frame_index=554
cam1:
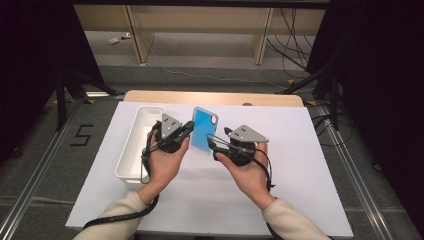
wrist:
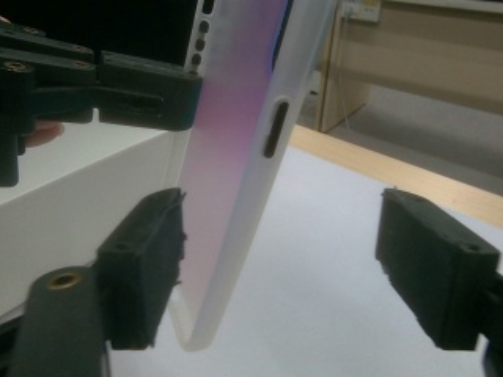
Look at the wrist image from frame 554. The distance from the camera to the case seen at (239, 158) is 10.1 centimetres.
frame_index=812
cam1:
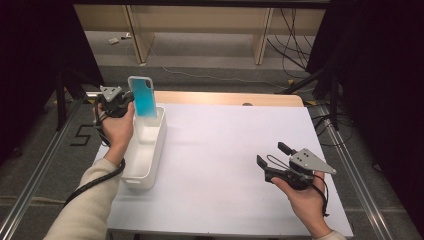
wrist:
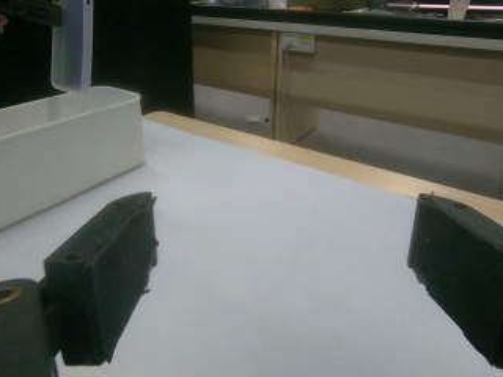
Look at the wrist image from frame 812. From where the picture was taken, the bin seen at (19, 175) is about 34.4 centimetres away.
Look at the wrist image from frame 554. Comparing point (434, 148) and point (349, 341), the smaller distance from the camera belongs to point (349, 341).
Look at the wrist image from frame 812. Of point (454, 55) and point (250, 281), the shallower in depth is point (250, 281).
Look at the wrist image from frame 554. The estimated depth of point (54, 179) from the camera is 23.9 centimetres.
